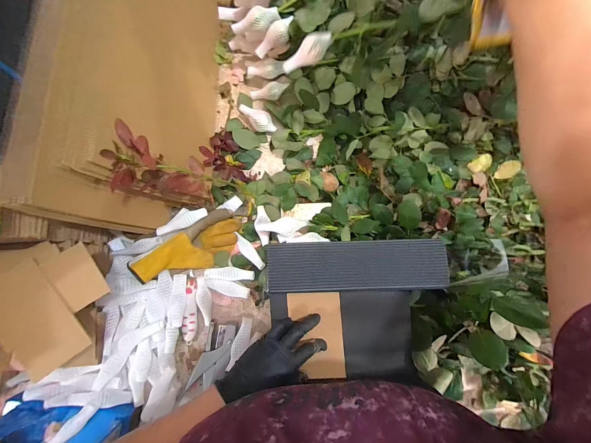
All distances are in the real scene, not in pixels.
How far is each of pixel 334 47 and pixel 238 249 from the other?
1.378 ft

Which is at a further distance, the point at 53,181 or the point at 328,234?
the point at 328,234

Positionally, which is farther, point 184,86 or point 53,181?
point 184,86

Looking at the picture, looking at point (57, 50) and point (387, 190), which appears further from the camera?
point (387, 190)

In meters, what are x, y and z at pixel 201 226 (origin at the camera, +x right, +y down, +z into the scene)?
(-0.164, 0.008, 0.455)

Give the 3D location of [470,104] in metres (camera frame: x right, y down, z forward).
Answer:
(0.317, -0.212, 0.471)

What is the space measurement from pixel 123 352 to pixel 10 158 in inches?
12.73

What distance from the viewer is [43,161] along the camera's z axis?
29.8cm

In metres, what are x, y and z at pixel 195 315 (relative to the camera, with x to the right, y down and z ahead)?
(-0.182, 0.172, 0.475)

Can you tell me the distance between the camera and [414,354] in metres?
0.381

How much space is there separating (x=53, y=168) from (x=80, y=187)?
45 mm

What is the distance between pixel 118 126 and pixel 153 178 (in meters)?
0.081

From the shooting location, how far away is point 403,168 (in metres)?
0.496

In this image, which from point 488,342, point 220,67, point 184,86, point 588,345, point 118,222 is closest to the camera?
point 588,345

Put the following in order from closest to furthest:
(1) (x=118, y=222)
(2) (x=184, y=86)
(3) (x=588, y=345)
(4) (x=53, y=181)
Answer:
(3) (x=588, y=345)
(4) (x=53, y=181)
(1) (x=118, y=222)
(2) (x=184, y=86)

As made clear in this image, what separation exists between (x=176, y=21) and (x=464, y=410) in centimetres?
65.8

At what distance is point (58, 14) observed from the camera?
0.324 metres

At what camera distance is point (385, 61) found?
47.6cm

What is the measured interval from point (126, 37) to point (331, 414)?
0.547 m

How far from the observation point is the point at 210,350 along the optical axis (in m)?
0.458

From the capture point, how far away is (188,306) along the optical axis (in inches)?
18.52

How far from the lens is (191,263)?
0.463m

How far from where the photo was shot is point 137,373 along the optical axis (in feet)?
1.457
